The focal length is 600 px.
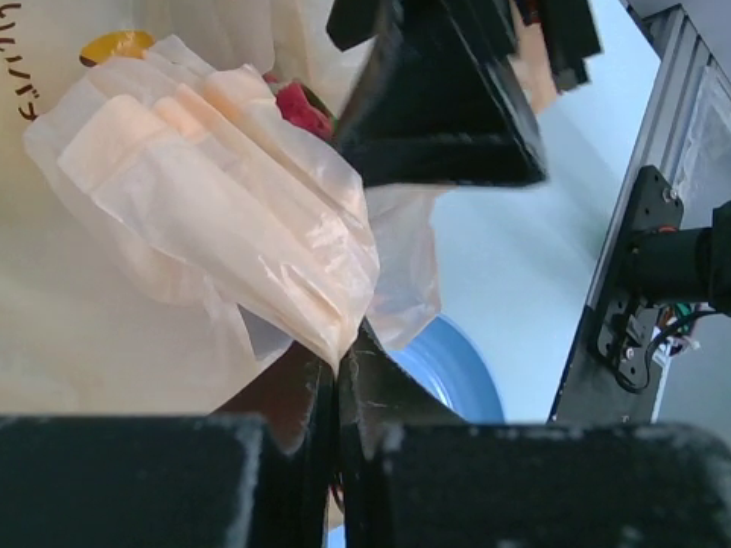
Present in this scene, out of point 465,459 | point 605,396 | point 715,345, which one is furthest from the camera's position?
point 715,345

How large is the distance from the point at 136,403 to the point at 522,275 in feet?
0.957

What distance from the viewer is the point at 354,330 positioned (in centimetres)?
12.1

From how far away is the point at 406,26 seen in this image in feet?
0.445

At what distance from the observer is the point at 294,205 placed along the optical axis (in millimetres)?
123

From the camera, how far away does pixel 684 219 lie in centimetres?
60.0

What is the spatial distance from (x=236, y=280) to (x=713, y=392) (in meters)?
0.629

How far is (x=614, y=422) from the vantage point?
50.4 centimetres

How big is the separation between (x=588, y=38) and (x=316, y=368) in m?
0.117

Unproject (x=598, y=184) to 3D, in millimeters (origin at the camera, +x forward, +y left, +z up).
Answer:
(526, -203, 80)

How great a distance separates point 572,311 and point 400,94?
37.4 cm

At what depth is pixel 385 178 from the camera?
0.644 feet

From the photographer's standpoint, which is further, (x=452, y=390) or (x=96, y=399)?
(x=452, y=390)

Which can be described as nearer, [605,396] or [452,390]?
[452,390]

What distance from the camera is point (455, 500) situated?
0.033 metres

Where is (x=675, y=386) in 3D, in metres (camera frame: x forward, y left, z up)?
(0.568, -0.287, -0.103)

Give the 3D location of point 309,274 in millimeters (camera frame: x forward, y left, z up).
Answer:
(117, 11, 0)

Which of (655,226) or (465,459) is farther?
(655,226)

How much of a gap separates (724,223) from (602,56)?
0.194 metres

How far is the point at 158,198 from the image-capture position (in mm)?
117

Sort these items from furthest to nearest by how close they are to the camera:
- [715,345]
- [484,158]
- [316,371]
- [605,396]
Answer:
[715,345] → [605,396] → [484,158] → [316,371]

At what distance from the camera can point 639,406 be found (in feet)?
1.732

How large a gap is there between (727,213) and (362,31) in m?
0.356
